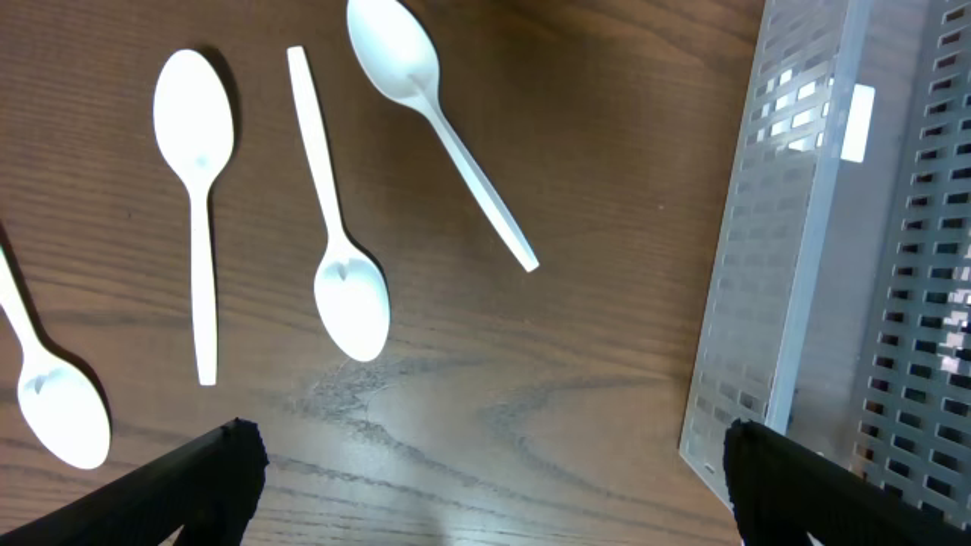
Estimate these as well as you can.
Would taping a card over the left half of the image leave the white plastic utensil handle near (204, 275) mostly uncovered? No
Fill the blank with left or right so the sentence is correct for the camera view: 'The gripper is not to the ___ of the white spoon near (389, 38).' Left
Suppose the image is mirrored top-to-bottom; is the white spoon near (389, 38) then positioned lower in it than the white plastic utensil handle near (204, 275)? Yes
Which way would you flick the white plastic utensil handle near (204, 275), left or right from the camera's view, to widen its gap to the white spoon near (389, 38)? Left
